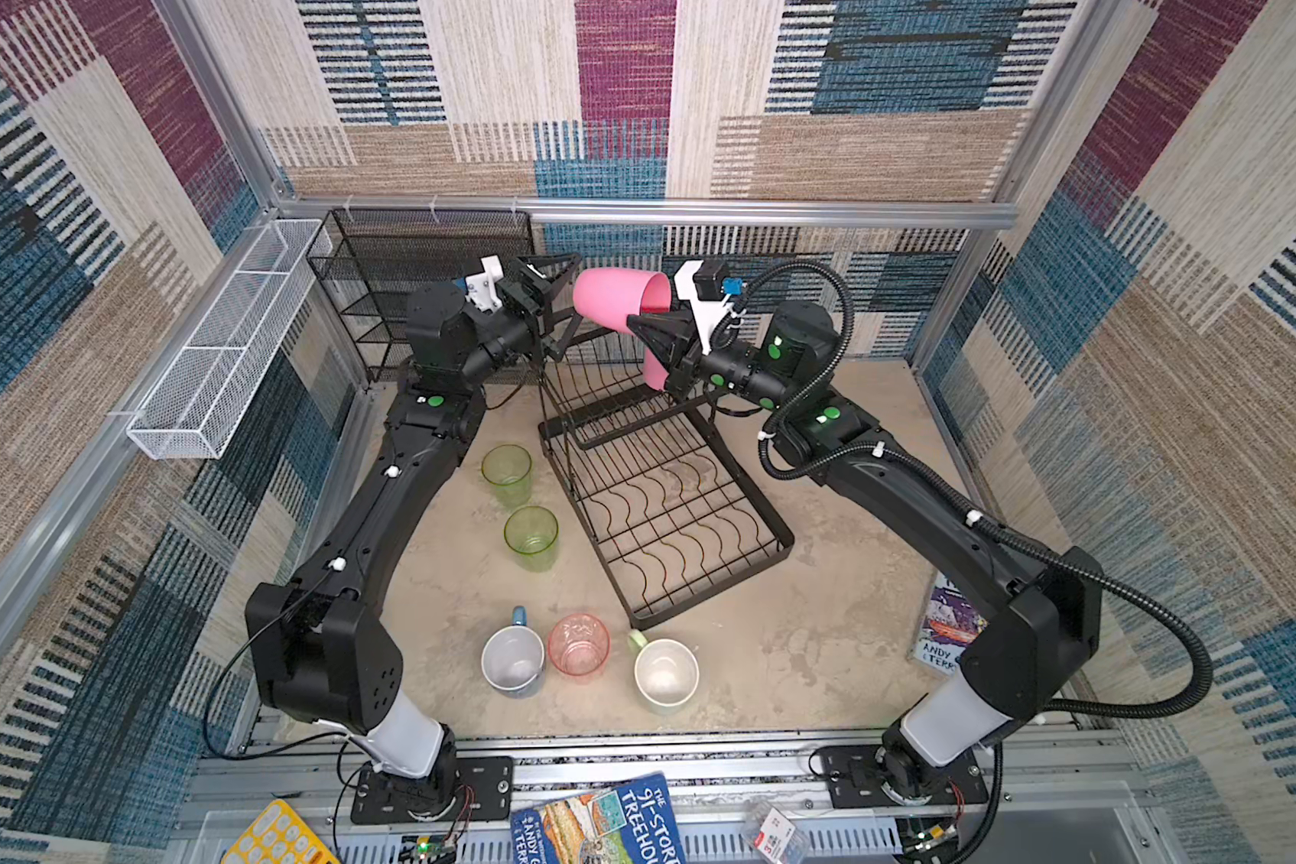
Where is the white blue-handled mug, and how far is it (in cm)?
(512, 656), 82.9 cm
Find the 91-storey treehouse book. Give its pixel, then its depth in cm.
(626, 822), 70.3 cm
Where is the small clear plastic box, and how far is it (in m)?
(771, 833), 0.698 m
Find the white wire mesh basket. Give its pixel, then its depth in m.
(210, 375), 0.751 m
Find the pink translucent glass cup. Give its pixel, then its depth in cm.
(579, 643), 86.2 cm
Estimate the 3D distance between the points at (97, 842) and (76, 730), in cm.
13.0
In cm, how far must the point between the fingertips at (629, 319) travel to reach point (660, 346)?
4.8
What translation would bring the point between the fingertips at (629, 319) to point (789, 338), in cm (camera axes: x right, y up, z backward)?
14.5, -4.2, 13.7
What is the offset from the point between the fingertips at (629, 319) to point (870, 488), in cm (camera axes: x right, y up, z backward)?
21.9, -18.1, 13.7
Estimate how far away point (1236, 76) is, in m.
0.612
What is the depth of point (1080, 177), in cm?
82.4
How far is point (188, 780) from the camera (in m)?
0.753
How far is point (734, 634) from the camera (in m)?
0.880
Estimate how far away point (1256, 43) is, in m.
0.596
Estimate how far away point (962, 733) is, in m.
0.578
